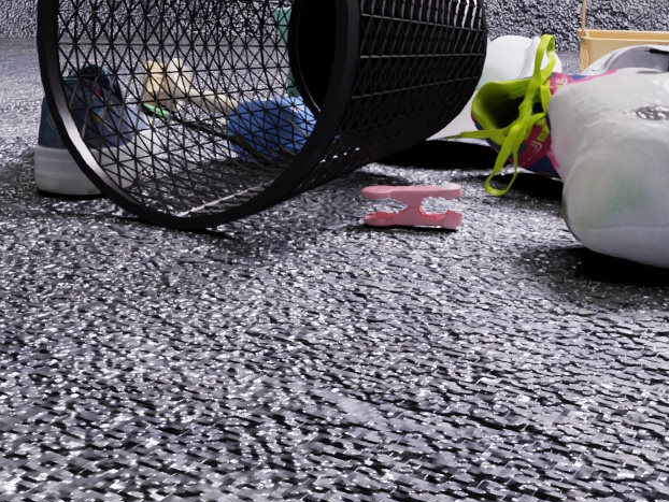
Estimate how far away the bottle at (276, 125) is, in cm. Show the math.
Edges: (227, 127), (314, 127)
Real size ≈ 7.2 cm
Size in pixels = 314 - 227 = 87 px
Focal length ≈ 990 px
Distance = focal length * real size / size in pixels = 990 * 7.2 / 87 = 81.9 cm
